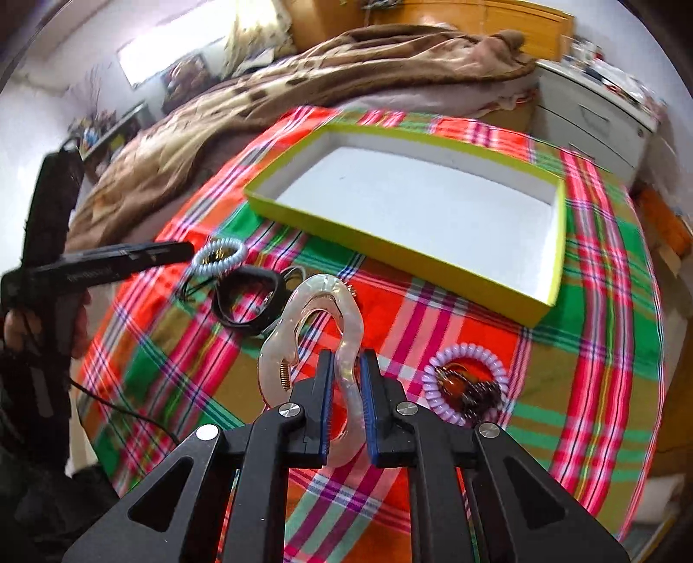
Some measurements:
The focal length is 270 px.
Q1. The tray at pixel (407, 251) to the spot at (370, 199), how far?
A1. approximately 9.4 centimetres

Q2. What's the z-distance of the spot at (324, 497) from the camera?
A2. approximately 12.2 centimetres

Q3. What distance separates the tray at pixel (407, 251) from the camera?
A3. approximately 16.8 centimetres

Q4. From where this photo was taken, how far away is the spot at (480, 340)?
A4. approximately 15.4 centimetres

Q5. Check whether the distance from the camera to the spot at (336, 83) exceeds 100 centimetres. Write 1 for yes and 0 for no.
A5. 0

Q6. How far off is the spot at (377, 346) from whoever took this picture?
A6. approximately 16.8 centimetres

